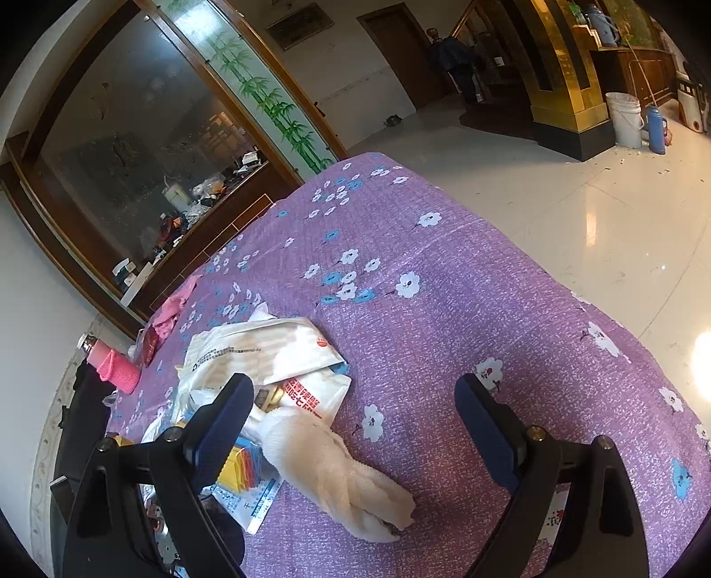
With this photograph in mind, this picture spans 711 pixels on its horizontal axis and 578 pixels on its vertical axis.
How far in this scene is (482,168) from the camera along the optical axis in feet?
5.396

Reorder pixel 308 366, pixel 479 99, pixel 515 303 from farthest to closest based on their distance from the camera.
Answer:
pixel 479 99, pixel 308 366, pixel 515 303

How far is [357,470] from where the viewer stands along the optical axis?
0.118m

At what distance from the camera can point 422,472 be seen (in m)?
0.118

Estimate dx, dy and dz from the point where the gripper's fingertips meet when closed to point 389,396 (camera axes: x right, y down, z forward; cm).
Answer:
(2.0, 2.3, 3.2)

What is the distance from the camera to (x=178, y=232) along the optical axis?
112.6cm

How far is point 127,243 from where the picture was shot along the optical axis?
1197mm

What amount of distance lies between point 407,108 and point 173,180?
395.6cm

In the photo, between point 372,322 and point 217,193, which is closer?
point 372,322

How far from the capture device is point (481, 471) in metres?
0.102

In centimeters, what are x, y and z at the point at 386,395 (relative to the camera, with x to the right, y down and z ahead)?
(2.0, 6.0, 16.3)

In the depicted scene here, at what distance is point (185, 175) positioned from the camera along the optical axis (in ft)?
3.573

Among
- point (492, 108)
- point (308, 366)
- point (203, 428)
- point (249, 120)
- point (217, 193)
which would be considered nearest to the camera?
point (203, 428)

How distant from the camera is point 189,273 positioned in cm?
120.3

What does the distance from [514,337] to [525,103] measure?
2.505 metres

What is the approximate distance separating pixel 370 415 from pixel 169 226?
4.622ft

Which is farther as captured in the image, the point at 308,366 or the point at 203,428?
the point at 308,366

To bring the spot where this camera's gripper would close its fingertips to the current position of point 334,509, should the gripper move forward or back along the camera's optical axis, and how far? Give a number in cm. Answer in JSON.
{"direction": "back", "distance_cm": 2.2}

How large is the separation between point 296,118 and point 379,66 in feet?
11.491

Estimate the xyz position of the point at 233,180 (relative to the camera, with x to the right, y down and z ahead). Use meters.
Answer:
(-0.554, -0.547, 1.079)

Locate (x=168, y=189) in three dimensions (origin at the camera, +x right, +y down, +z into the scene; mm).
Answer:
(-981, -580, 1108)

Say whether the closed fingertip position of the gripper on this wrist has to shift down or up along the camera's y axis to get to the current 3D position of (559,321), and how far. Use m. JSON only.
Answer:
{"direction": "up", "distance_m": 0.025}

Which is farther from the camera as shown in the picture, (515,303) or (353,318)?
(353,318)

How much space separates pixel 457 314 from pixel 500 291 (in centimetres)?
3.3

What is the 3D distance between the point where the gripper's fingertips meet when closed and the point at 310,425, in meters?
0.044

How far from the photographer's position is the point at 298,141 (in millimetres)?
1129

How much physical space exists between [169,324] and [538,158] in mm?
2167
